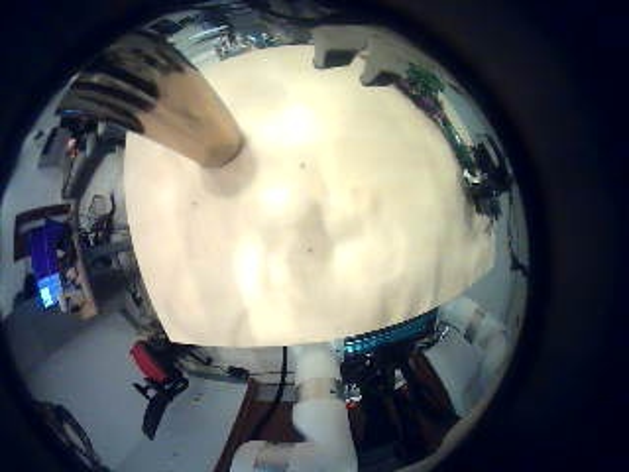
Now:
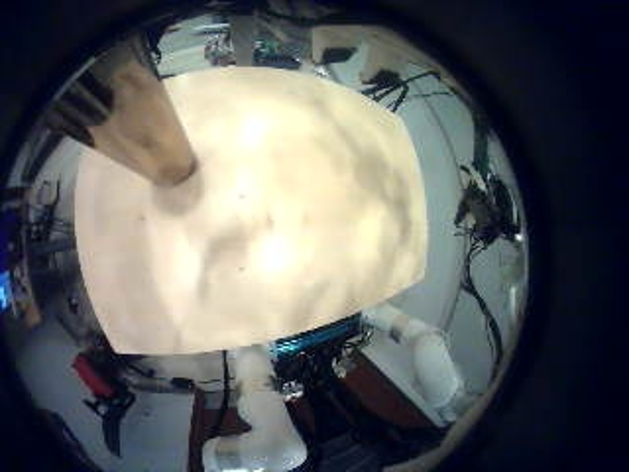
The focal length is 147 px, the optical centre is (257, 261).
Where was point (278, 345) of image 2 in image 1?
[346, 343]
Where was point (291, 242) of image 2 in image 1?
[365, 215]
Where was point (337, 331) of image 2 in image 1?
[410, 329]
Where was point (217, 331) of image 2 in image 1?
[278, 323]
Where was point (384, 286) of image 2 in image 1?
[461, 273]
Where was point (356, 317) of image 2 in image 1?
[433, 314]
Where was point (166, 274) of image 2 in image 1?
[223, 260]
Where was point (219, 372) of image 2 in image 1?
[277, 364]
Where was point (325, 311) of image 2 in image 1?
[403, 303]
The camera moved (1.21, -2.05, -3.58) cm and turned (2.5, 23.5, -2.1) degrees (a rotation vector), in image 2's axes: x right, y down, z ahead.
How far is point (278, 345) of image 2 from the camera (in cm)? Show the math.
Same point in image 1: (346, 343)
Lens distortion: too large to triangulate
Estimated depth ≈ 37.6 cm
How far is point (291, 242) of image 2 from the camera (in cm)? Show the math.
Same point in image 1: (365, 215)
Lens distortion: too large to triangulate
Estimated depth ≈ 28.3 cm
